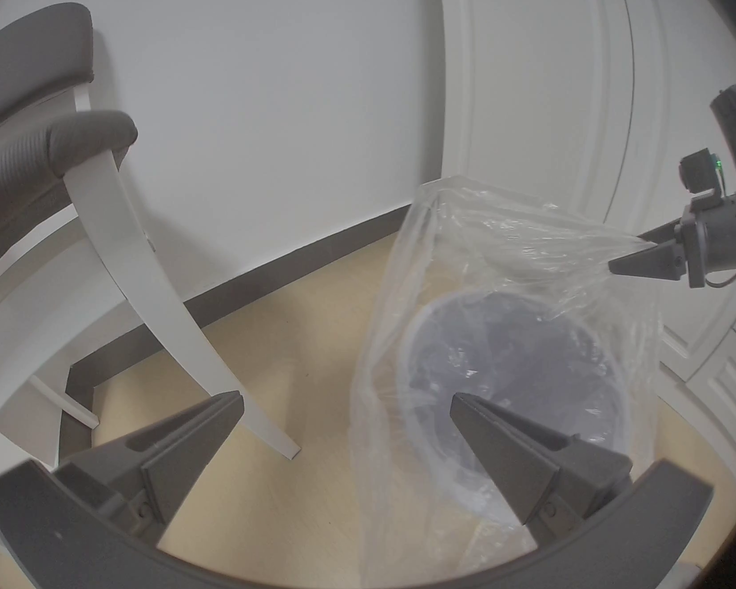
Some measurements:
The z-distance from the camera to the spot at (541, 232) is 433 millimetres.
The z-distance from the camera to the spot at (308, 423) is 360 millimetres.
The z-distance from the camera to the spot at (224, 146) is 353 millimetres.
The z-distance from the camera to the spot at (308, 277) is 663 millimetres.
The z-distance from the camera to the spot at (393, 276) is 660 millimetres.
The z-distance from the camera to the spot at (208, 405) is 71 millimetres.
The image puts the spot at (161, 295) at a depth of 97 millimetres.
The vector from the spot at (393, 276) to the spot at (224, 146) has a length of 531 millimetres.
